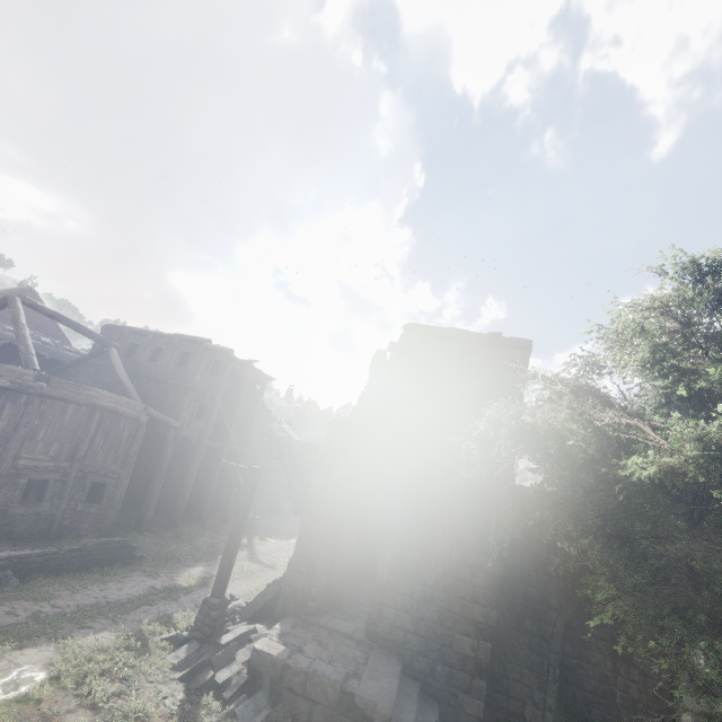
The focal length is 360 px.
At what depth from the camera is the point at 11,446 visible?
12805 mm

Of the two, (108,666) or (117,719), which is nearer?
(117,719)

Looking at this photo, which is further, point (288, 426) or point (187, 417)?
point (288, 426)

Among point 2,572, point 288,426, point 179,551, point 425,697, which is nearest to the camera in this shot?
point 425,697

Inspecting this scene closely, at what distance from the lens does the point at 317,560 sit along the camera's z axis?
11.1 m

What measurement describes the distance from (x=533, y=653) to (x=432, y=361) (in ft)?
29.0

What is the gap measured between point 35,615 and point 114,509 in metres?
8.50

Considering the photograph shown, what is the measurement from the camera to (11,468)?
42.5ft

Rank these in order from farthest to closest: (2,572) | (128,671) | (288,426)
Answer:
(288,426)
(2,572)
(128,671)

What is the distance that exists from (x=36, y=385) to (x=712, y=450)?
1848cm

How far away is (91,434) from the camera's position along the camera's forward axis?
50.3ft

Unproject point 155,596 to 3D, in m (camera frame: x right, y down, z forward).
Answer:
(-6.67, 7.62, 11.69)

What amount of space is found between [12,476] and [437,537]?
1500 cm

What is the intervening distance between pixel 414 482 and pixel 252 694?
20.8 ft

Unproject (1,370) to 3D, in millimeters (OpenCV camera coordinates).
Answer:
(-12403, 331, 12461)

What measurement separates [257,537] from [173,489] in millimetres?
6278

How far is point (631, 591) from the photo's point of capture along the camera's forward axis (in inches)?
209

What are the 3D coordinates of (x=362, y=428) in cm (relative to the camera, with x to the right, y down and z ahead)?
(6, 223, 1200)

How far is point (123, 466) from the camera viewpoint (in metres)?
16.8

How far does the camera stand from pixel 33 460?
13523mm

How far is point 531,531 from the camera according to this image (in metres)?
11.1

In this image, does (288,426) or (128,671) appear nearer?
(128,671)

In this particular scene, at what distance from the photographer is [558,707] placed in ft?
37.8
